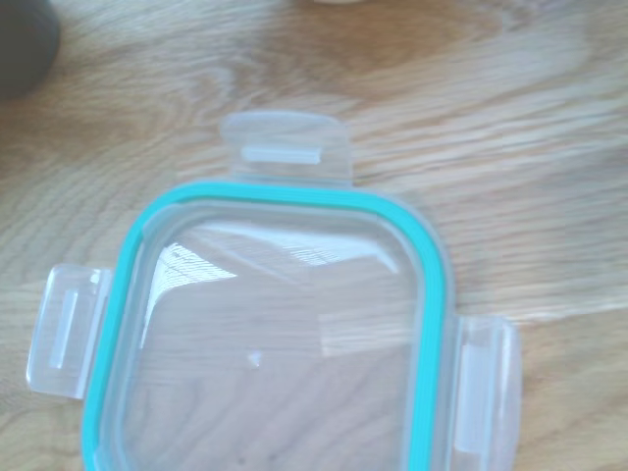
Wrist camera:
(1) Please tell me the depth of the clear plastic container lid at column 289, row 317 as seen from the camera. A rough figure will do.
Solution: 21cm
